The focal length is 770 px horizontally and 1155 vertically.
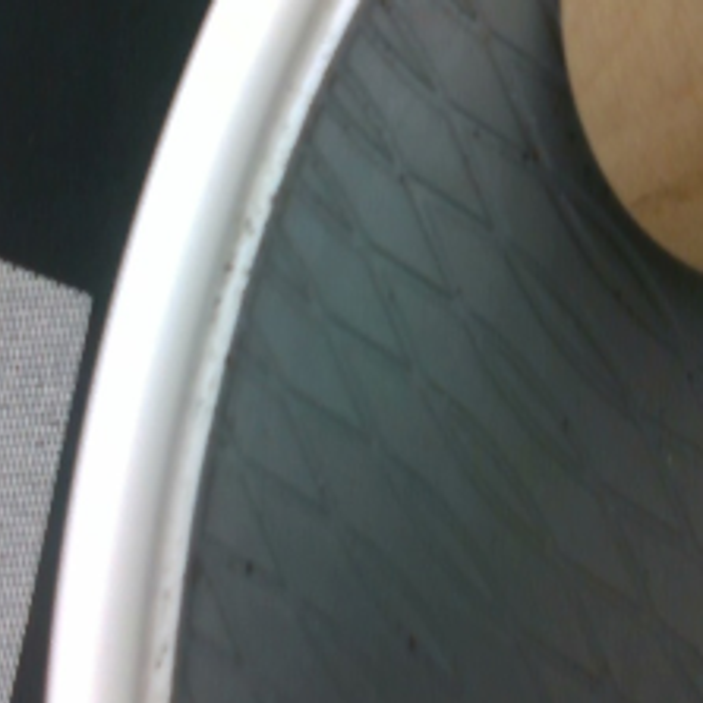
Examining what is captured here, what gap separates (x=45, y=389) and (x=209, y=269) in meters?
0.204

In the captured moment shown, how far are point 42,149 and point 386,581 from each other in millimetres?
234

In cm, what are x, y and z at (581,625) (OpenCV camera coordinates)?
(3.6, 2.9, 12.3)

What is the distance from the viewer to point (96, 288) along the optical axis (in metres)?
0.300

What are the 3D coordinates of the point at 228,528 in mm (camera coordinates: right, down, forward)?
(-19, 18, 121)

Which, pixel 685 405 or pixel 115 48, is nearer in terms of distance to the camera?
pixel 685 405

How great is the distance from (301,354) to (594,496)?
4.9 centimetres

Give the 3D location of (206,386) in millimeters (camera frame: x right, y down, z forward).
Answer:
(-22, 4, 119)

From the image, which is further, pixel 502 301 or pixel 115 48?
pixel 115 48

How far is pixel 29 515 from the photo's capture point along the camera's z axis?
295 mm

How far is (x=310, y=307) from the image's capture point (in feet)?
0.401

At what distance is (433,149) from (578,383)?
0.112 ft

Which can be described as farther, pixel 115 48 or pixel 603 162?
pixel 115 48

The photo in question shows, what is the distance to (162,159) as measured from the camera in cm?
11.4

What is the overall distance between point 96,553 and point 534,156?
3.07 inches

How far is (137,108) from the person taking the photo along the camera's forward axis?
0.999 feet

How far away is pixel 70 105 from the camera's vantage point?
30.5 centimetres

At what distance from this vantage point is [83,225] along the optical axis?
0.302 metres

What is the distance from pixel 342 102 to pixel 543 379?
0.143 ft

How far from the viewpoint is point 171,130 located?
11.4cm

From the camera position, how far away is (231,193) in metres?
0.117
